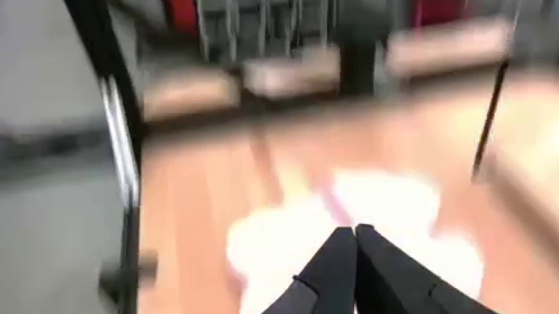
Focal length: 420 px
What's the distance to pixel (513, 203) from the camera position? Looks like 0.487 m.
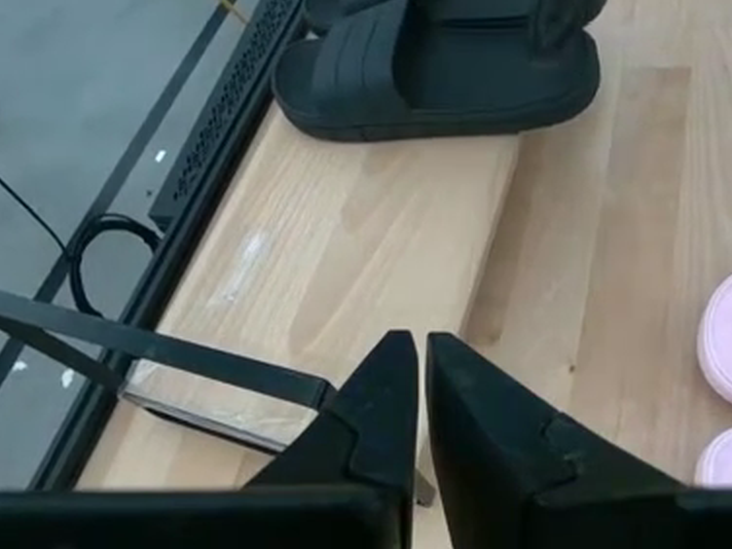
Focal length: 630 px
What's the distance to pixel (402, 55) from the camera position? Looks like 0.423 m.
